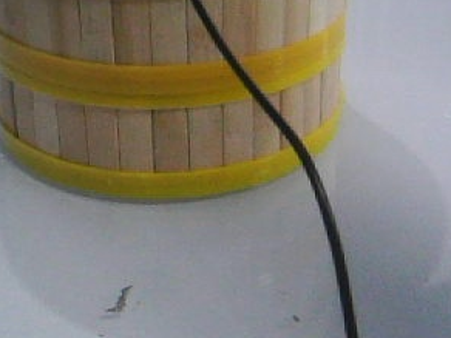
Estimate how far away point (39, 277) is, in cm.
35.2
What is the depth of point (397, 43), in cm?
60.1
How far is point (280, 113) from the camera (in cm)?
40.5
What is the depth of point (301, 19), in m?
0.40
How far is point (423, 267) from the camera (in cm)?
35.7
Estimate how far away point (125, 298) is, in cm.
33.7
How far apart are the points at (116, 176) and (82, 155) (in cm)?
2.1
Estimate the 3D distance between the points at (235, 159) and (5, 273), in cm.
12.7
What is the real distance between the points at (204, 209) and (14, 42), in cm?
13.2
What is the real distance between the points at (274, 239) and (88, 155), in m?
0.10
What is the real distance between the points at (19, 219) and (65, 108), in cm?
6.2
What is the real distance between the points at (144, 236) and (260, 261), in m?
0.06
